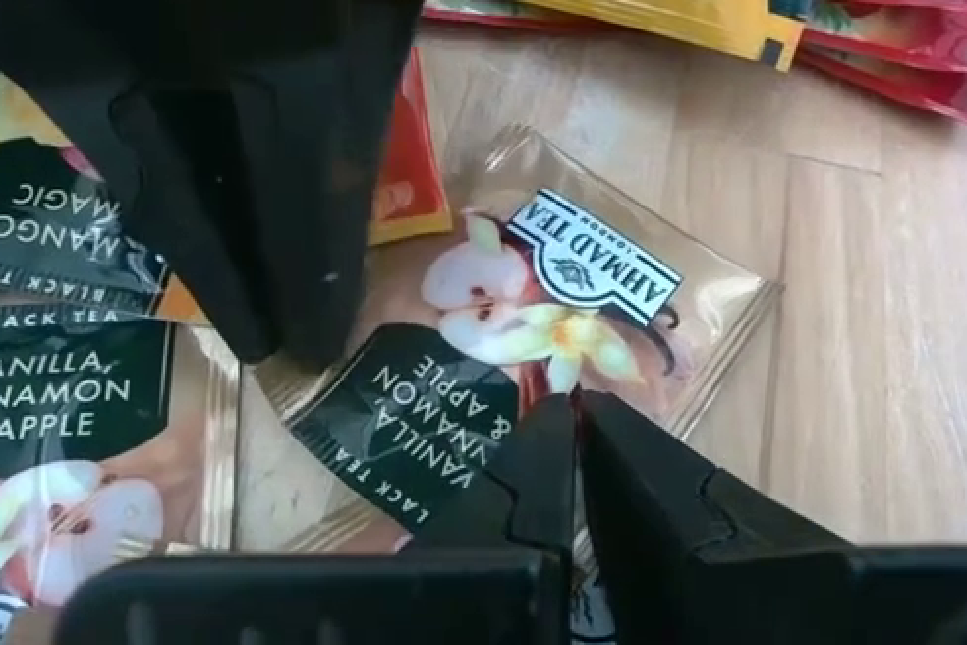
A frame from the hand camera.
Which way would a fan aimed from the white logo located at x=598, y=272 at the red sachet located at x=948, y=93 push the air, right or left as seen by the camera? right
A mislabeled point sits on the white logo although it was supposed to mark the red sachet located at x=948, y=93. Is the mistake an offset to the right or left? left
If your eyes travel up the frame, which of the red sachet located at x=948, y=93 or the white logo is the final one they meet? the red sachet
